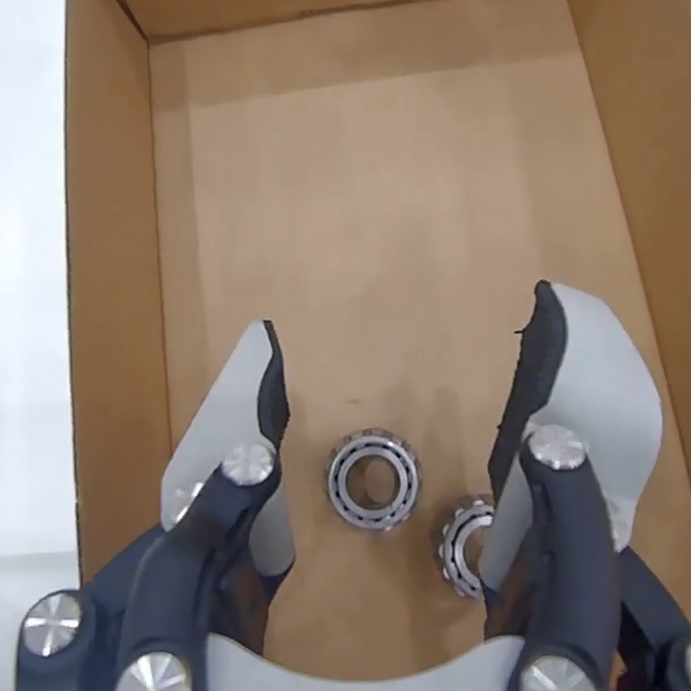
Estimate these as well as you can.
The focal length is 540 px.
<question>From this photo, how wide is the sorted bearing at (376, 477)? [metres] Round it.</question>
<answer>My estimate is 0.03 m.</answer>
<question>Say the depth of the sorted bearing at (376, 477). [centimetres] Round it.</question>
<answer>About 21 cm.</answer>
